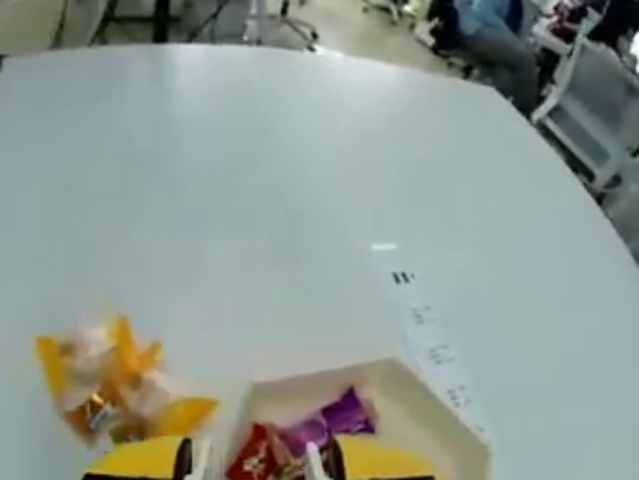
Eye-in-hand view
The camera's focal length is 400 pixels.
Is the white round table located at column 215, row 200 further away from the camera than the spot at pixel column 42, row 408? Yes
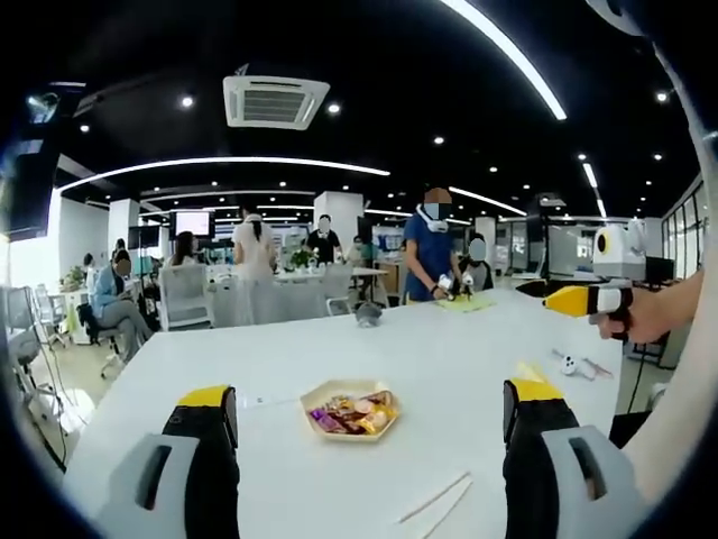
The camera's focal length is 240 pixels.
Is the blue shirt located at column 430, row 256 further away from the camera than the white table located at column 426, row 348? Yes
